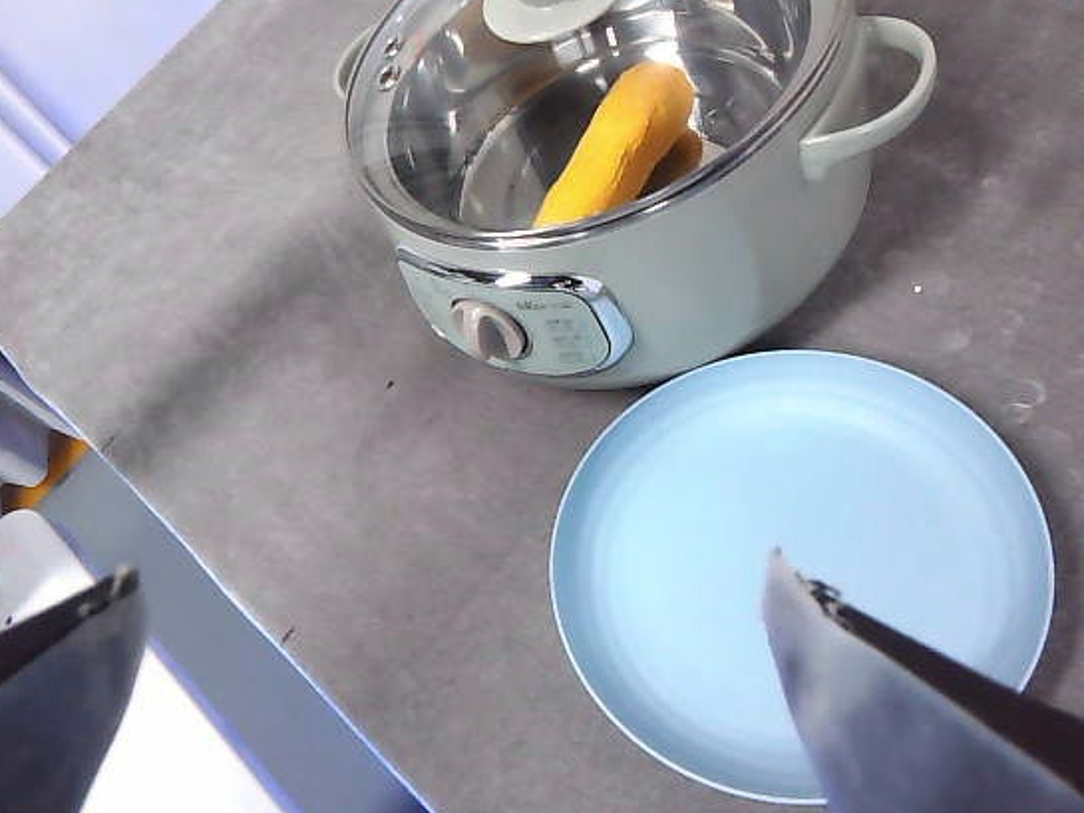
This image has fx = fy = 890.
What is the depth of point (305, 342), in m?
0.590
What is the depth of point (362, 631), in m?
0.467
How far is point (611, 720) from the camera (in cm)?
39.7
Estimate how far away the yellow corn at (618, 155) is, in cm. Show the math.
True span ≈ 4.0 cm
Opposite edges: (584, 131), (648, 176)
Span in pixels = √((648 - 584)² + (176 - 131)²) = 78 px
Distance from the camera = focal length × true span / span in pixels = 890 × 4.0 / 78 = 45.6 cm
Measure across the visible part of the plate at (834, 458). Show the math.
True span ≈ 20.1 cm
Opposite edges: (584, 683), (1004, 444)
Span in pixels = √((1004 - 584)² + (683 - 444)²) = 483 px
